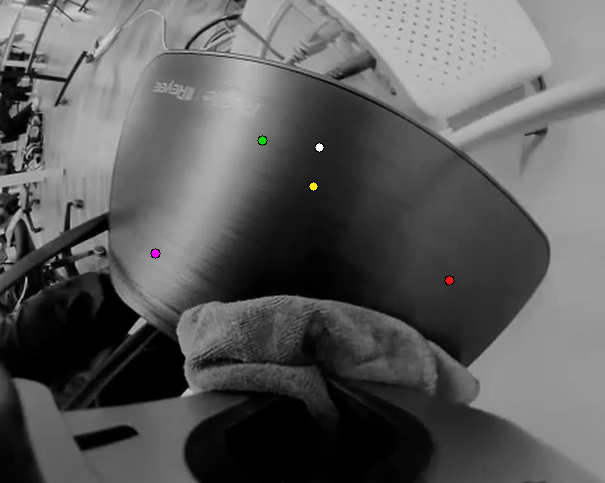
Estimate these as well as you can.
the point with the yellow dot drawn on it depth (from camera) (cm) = 7.8
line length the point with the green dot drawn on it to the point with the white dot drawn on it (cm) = 2.3
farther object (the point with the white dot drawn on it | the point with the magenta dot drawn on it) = point with the magenta dot drawn on it
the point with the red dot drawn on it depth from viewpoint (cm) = 7.1
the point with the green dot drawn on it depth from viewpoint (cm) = 7.8
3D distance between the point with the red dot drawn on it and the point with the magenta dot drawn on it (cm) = 15.3
